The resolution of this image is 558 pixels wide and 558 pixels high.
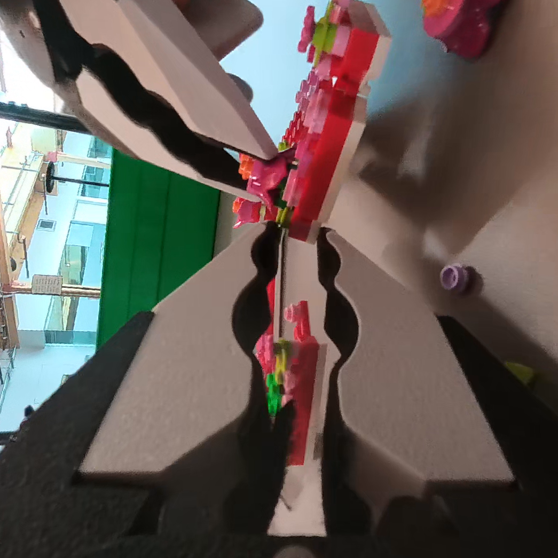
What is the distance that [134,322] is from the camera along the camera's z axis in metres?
0.094

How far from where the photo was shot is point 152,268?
42.4cm

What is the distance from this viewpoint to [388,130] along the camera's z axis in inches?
5.91

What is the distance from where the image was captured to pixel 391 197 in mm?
145

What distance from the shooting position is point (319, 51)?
0.366 ft

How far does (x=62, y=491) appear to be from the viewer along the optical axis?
63mm

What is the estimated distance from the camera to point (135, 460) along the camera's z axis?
0.219ft
